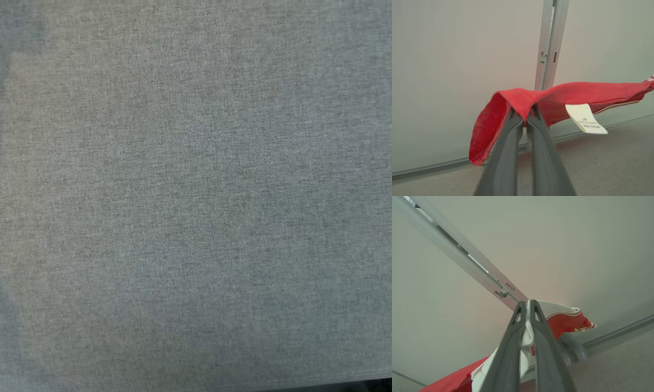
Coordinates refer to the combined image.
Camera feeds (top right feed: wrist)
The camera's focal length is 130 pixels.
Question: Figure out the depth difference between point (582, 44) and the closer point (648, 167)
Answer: 16.5cm

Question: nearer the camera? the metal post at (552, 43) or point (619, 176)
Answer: point (619, 176)

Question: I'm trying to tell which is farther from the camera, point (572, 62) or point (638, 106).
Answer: point (638, 106)

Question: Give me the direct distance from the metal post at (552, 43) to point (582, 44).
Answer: 11.5cm

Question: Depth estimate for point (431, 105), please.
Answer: 38.8cm

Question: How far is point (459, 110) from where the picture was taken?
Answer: 42.1cm

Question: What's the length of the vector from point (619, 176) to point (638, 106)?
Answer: 61.5cm

